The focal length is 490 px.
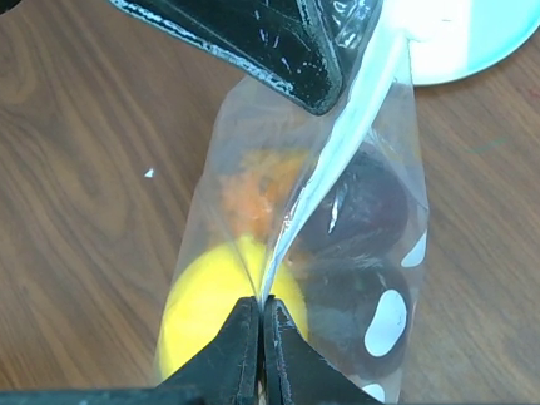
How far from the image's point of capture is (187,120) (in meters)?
0.404

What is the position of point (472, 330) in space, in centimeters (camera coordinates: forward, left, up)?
(32.9, -13.9, -8.7)

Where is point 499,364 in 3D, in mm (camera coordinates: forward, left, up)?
(321, -154, -108)

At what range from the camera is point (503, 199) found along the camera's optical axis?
0.351 metres

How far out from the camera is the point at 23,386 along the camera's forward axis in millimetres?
362

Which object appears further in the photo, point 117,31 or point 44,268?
point 117,31

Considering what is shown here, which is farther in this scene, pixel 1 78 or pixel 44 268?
pixel 1 78

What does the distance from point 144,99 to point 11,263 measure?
0.564 ft

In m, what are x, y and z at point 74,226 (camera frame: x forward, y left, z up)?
(0.393, 0.157, -0.019)

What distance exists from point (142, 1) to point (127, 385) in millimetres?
288

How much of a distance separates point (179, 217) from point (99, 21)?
197 millimetres

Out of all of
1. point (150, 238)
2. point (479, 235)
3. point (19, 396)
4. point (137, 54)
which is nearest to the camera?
point (19, 396)

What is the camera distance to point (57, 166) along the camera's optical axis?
41.0 centimetres

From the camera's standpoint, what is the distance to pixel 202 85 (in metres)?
0.411

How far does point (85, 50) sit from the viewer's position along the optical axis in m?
0.438

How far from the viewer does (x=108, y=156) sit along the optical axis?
40.6 cm

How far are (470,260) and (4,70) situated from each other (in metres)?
0.420

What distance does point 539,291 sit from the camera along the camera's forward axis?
1.084 ft

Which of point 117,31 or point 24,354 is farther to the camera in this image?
point 117,31

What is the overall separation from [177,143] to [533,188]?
0.268 metres

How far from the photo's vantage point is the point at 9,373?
36.7 centimetres

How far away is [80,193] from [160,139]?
0.258 ft

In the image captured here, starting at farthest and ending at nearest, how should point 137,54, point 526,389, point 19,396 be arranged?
point 137,54, point 526,389, point 19,396
